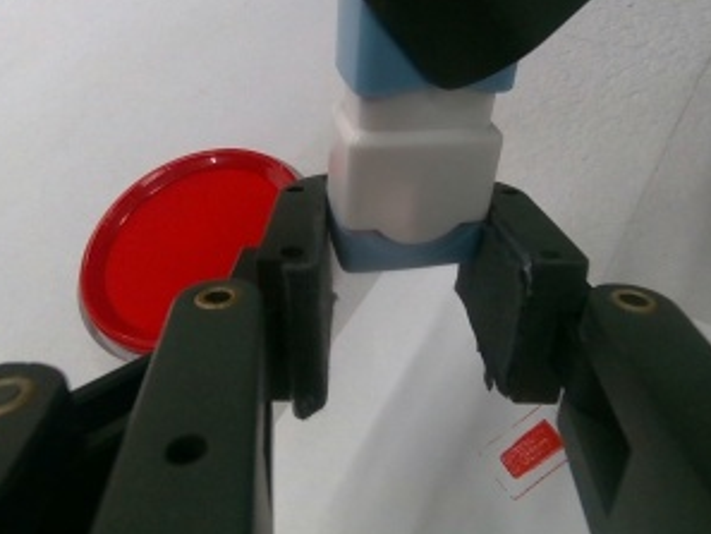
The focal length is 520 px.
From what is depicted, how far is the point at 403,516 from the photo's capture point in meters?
0.122

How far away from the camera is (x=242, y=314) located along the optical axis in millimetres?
67

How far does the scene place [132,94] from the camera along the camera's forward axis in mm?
238

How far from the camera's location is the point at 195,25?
25.9cm

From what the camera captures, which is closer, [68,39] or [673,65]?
[673,65]

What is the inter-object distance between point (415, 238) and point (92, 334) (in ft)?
0.388

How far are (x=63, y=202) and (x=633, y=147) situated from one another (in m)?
0.210

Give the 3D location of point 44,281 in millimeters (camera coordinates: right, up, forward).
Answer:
(-112, -5, 187)

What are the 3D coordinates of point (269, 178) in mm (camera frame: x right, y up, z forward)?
(-28, 29, 172)

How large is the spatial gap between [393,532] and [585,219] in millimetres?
103

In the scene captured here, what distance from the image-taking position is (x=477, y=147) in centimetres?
7.7

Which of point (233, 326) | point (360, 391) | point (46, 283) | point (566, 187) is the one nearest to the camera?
point (233, 326)

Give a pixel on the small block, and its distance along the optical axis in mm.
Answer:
(412,183), 78 mm

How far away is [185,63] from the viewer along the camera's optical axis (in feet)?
0.797

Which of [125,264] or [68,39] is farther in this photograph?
[68,39]

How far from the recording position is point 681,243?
0.474 feet

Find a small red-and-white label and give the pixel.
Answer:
(530,448)

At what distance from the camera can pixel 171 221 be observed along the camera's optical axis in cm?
17.2

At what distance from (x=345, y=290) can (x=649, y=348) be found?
0.346ft
